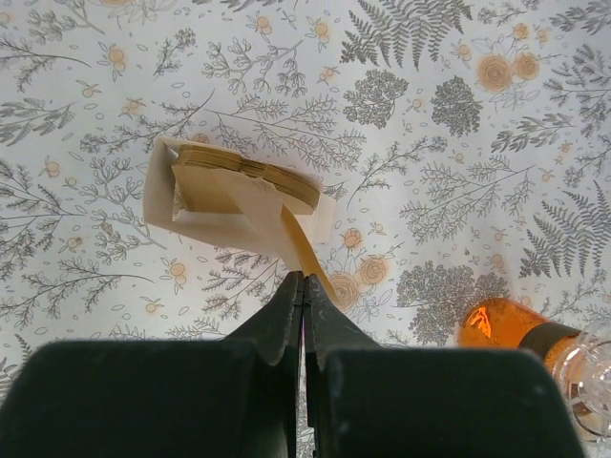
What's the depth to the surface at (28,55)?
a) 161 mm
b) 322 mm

b) 322 mm

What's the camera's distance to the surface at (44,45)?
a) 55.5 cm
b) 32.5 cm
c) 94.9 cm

b) 32.5 cm

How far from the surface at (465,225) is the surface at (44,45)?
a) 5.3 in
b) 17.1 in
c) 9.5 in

b) 17.1 in

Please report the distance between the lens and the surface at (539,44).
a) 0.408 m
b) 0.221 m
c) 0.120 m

a) 0.408 m

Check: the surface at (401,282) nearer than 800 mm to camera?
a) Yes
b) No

a) Yes

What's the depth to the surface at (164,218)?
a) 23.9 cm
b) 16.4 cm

a) 23.9 cm

